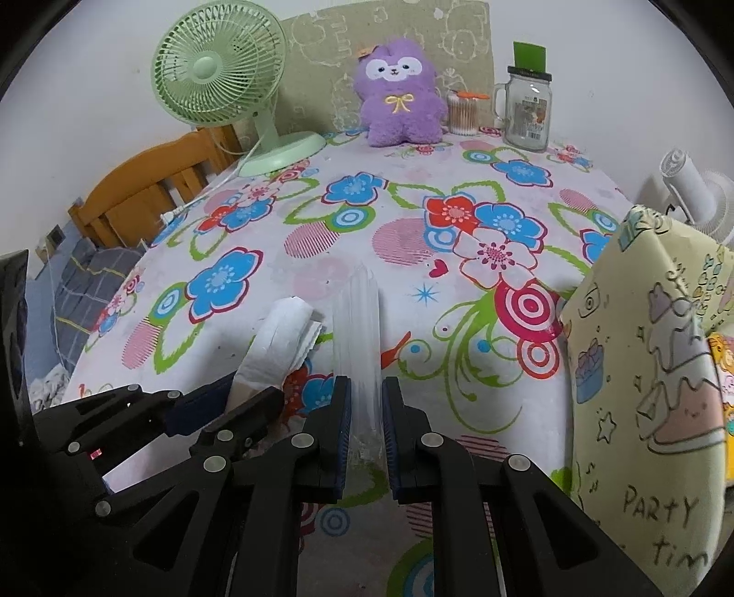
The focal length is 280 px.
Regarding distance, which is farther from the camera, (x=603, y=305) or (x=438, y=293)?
(x=438, y=293)

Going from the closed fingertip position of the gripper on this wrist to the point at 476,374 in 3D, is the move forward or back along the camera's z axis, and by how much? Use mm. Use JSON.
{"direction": "forward", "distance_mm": 20}

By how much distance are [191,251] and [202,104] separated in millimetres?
225

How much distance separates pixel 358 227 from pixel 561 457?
238mm

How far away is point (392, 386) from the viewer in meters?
0.112

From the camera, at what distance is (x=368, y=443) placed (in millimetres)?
123

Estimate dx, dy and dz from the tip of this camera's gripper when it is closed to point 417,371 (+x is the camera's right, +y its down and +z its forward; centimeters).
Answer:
(2.9, -0.4, 2.8)

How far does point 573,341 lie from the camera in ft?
0.420

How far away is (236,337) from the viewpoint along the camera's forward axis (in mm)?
195

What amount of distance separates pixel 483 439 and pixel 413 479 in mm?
77

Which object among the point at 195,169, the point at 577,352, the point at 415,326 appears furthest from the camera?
the point at 195,169

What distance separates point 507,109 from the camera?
317mm

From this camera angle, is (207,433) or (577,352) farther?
(577,352)

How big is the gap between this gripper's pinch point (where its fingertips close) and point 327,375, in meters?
0.042

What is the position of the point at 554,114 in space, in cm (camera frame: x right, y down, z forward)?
(38.6, -40.7, 36.4)

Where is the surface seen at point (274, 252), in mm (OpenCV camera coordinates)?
(-85, -58, 251)

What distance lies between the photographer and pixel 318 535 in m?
0.108

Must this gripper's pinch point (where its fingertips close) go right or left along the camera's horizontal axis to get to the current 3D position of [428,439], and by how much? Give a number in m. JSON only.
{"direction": "right", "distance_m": 0.018}

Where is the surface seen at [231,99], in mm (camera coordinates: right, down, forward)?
(-187, -304, 279)

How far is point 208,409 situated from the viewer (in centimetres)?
12.2

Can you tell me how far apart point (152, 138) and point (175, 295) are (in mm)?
643

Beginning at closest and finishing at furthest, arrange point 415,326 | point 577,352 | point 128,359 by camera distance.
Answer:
point 577,352
point 415,326
point 128,359

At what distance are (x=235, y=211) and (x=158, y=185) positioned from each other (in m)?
0.548

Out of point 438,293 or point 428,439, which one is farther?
point 438,293

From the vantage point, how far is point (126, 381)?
0.185 metres

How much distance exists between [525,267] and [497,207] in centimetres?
8.7

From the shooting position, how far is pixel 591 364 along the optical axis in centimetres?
10.5
